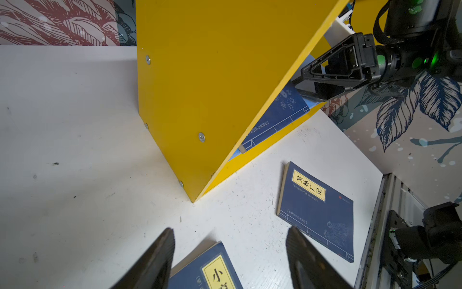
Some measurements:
<question>I'm trying to figure out where the yellow label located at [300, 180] is compared to the tips of the gripper fingers. Can you give me x, y, z in mm? The axes follow the camera: x right, y down, z forward.</question>
<answer>(171, 37, 298)</answer>
